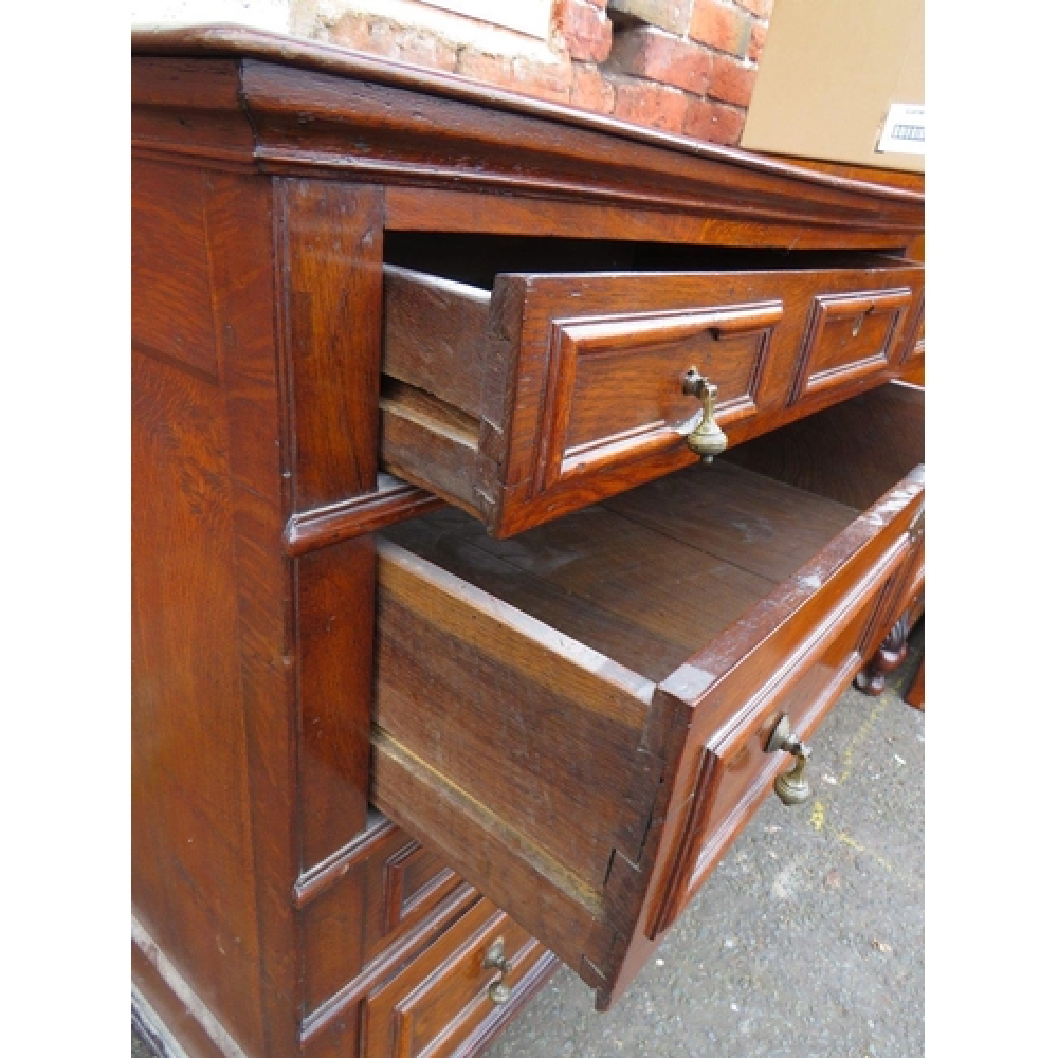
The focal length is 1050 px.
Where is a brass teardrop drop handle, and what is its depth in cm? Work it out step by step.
Pixel: (707, 424)
Edges: (697, 369), (709, 462)
Span in pixels = sqrt((709 - 697)^2 + (462 - 369)^2) = 94 px
Actual span ≈ 7.5 cm
Depth = focal length * actual span / span in pixels = 1050 * 7.5 / 94 = 83.8 cm
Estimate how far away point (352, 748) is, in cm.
91.2
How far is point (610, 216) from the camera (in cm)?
83.8
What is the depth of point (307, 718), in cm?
85.0
